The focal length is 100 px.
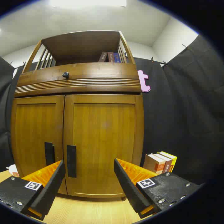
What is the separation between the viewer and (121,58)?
24.25 inches

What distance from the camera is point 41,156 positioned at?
0.280m

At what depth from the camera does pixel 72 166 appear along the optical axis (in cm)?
25.8

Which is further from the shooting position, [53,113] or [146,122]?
[146,122]

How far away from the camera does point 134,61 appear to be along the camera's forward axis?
0.415 m

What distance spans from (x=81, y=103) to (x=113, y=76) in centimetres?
17.2

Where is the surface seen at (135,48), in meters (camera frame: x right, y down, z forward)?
(0.572, -1.422, 1.597)

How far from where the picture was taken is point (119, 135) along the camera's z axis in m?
0.319

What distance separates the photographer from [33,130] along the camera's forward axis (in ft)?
0.961

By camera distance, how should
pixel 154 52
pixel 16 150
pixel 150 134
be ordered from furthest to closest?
1. pixel 154 52
2. pixel 150 134
3. pixel 16 150

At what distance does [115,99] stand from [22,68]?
1.295m

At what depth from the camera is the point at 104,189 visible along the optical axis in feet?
0.938

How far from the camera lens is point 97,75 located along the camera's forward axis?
354mm

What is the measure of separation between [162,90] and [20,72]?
170.5 cm

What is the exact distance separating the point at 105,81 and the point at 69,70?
0.162 metres

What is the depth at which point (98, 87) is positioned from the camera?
341 mm

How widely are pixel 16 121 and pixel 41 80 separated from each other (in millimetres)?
241

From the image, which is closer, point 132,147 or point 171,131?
point 132,147

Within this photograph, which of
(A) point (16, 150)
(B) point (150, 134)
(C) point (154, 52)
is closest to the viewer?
(A) point (16, 150)

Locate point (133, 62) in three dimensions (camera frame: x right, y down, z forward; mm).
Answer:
(117, -264, 414)

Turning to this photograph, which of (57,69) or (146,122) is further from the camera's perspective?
(146,122)

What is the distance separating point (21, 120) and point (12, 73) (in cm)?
111.8

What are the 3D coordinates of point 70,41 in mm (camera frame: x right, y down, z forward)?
(-262, -610, 520)
